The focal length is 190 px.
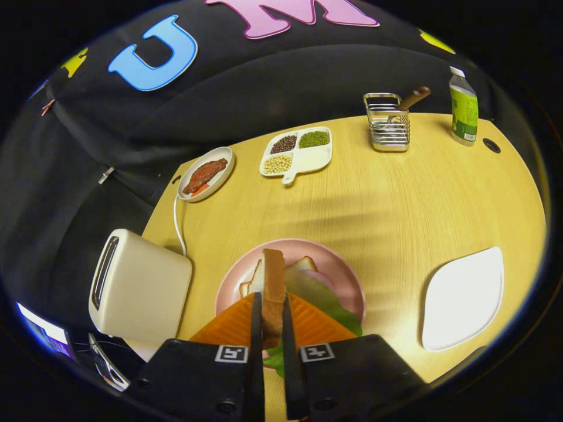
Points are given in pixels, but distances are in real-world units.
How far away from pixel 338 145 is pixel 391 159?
127mm

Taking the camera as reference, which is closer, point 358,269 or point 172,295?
point 358,269

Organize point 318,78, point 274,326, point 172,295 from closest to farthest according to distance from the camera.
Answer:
point 274,326 → point 172,295 → point 318,78

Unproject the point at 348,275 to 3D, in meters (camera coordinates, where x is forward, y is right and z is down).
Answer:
(0.205, 0.079, 0.085)

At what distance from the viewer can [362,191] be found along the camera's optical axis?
298mm

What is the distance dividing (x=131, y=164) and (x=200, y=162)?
0.497m

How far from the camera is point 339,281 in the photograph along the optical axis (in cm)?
21.0

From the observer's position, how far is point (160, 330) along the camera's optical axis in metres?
0.227

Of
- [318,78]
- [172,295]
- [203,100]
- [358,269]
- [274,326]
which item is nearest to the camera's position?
[274,326]

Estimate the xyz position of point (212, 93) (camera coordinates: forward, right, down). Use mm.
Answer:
(453, -204, -415)

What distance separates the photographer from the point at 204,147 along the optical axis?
2.222 ft

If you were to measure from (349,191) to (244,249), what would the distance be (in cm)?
21.2

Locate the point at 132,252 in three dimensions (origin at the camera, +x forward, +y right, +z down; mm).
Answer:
(228, -231, 71)

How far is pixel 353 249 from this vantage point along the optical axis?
246 millimetres

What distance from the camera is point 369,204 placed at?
277 mm

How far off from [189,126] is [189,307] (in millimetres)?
653

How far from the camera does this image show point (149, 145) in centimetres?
65.6

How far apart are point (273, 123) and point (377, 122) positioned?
14.10 inches

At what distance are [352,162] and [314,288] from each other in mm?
272

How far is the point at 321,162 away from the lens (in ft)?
1.186

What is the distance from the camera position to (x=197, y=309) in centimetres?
27.8

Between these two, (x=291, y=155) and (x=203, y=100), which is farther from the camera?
(x=203, y=100)
